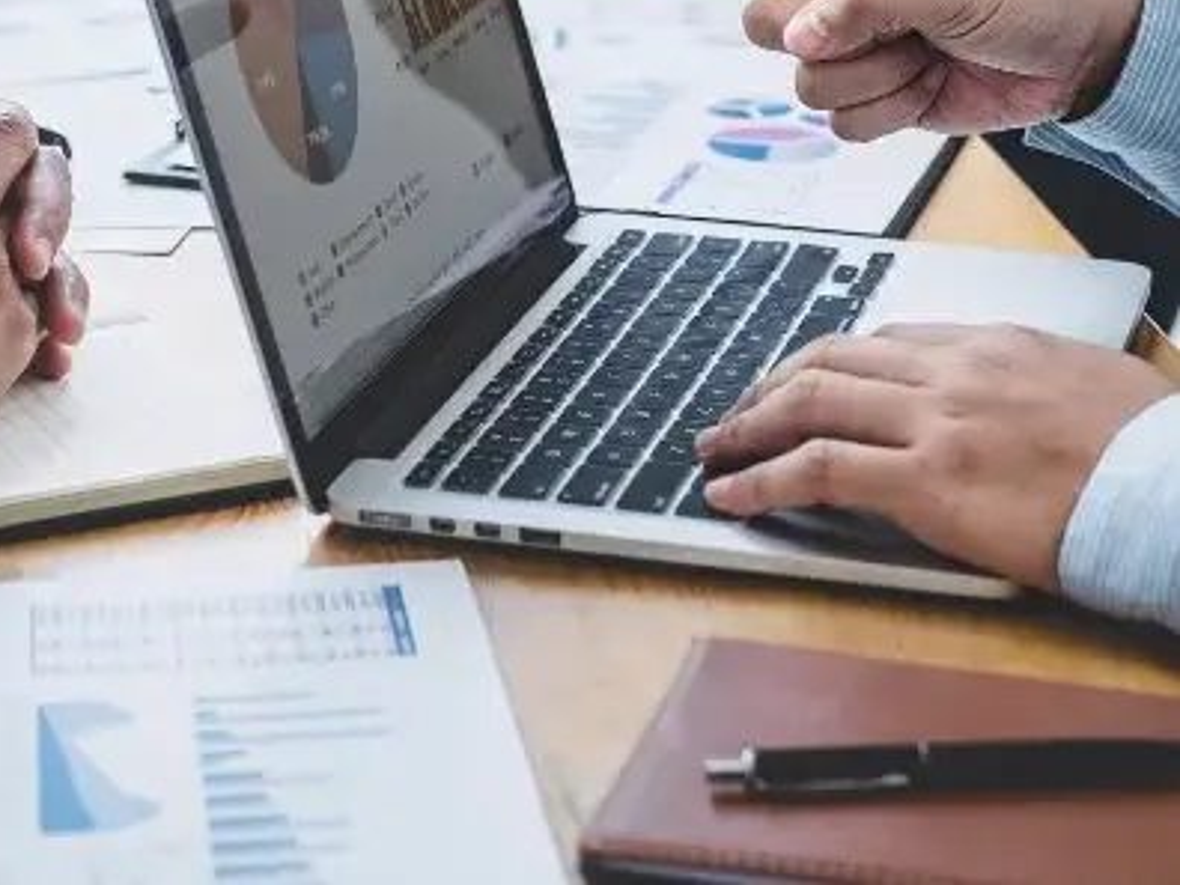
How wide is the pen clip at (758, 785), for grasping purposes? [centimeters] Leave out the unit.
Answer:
0.4
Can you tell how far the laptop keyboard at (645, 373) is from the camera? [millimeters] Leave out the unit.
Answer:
1218
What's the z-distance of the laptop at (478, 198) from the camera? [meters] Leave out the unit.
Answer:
1.290
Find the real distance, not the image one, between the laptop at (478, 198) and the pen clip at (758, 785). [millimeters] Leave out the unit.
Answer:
340
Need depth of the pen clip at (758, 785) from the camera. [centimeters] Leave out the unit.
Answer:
99.3
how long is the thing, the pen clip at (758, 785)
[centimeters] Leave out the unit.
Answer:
5.4
